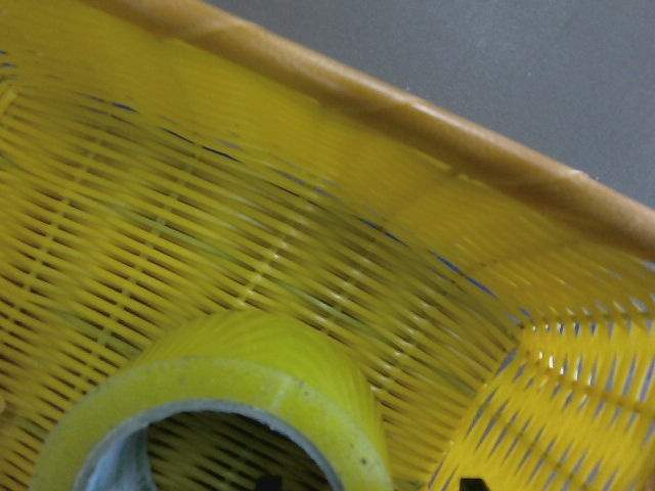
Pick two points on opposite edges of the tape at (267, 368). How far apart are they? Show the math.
True size ~ 9.2 cm
Opposite edges: (80, 400), (376, 400)
Apparent size = 376 - 80 = 296 px
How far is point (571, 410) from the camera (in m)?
0.15
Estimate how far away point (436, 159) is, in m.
0.12
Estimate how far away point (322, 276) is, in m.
0.18
